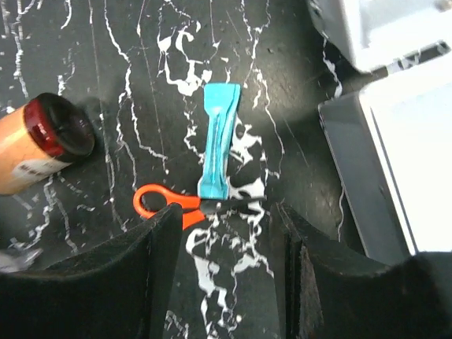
Compute the distance along the gripper's forward axis from the finger tips to the amber pill bottle.
Options: 4.7 cm | 12.8 cm | 7.8 cm
4.7 cm
How far do the fingertips need to slide left or right to match up with the amber pill bottle?
Options: 10.1 cm right | 10.1 cm left
10.1 cm left
